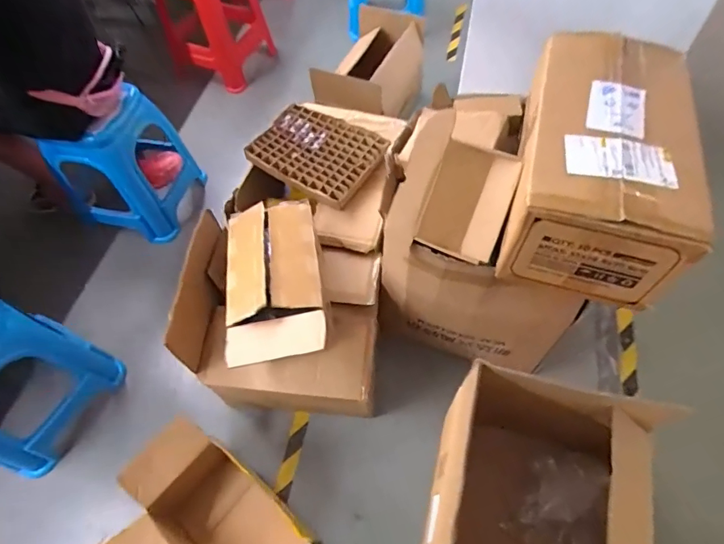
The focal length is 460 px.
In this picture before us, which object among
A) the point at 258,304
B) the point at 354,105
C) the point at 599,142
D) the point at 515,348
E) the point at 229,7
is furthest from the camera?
the point at 229,7

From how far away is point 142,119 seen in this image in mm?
1549

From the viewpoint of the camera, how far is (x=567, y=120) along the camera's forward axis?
2.643 ft

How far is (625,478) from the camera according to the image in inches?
29.23

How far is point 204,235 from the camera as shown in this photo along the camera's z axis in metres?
1.205

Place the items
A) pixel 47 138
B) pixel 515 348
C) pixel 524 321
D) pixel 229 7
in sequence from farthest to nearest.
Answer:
pixel 229 7 → pixel 47 138 → pixel 515 348 → pixel 524 321

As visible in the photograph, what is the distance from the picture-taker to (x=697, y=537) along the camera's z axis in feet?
5.727

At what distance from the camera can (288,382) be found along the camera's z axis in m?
1.132

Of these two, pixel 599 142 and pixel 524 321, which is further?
pixel 524 321

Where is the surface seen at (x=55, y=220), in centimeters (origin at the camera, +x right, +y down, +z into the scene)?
(-115.8, -19.3, 173.2)

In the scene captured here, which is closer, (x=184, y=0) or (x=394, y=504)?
(x=394, y=504)

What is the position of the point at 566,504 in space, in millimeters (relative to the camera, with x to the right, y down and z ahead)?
(378, 428, 838)

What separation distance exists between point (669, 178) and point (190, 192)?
1665 millimetres

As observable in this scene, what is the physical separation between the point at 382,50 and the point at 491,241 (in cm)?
106.9

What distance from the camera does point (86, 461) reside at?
1.365 metres

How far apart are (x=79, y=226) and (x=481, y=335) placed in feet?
5.067

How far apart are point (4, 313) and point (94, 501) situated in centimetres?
61.8

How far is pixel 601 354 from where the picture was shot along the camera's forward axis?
137.7 centimetres

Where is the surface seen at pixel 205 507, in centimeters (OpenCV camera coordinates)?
(-39.6, 59.5, 115.8)

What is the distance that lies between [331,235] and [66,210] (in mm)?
1084

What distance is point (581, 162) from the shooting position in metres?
0.751

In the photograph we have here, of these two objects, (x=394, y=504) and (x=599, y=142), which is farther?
(x=394, y=504)

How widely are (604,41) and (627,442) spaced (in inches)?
29.66
